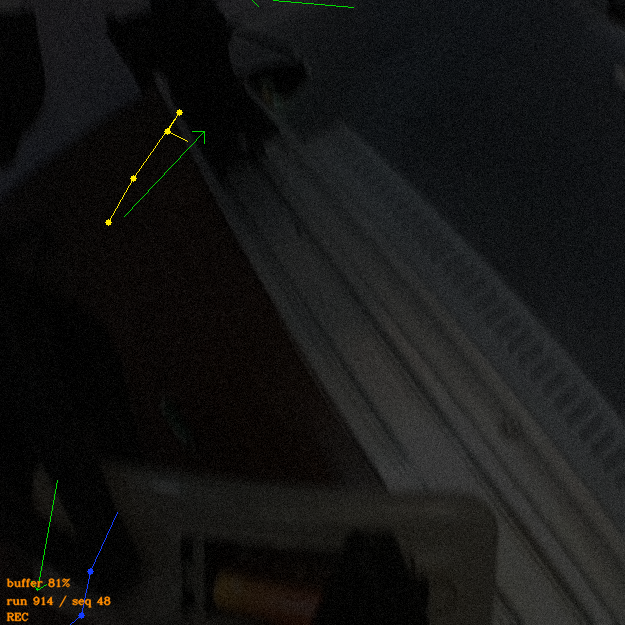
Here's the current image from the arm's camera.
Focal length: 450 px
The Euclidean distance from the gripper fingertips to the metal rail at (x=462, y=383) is 16.4 cm.
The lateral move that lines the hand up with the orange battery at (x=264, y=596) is 2.5 cm left.
